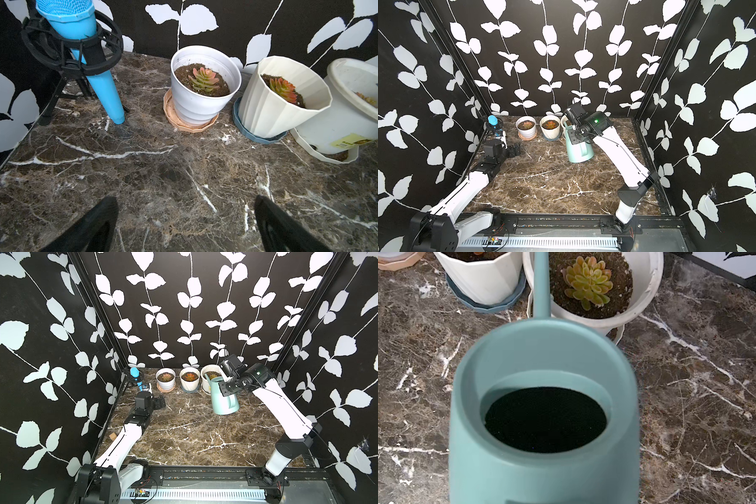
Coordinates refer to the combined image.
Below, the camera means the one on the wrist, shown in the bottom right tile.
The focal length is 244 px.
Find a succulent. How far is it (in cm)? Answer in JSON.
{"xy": [589, 280], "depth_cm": 31.0}
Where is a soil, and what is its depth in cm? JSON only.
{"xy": [562, 252], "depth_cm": 33.3}
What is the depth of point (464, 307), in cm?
41.1
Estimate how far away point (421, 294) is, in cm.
40.6
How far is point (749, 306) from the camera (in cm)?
46.0
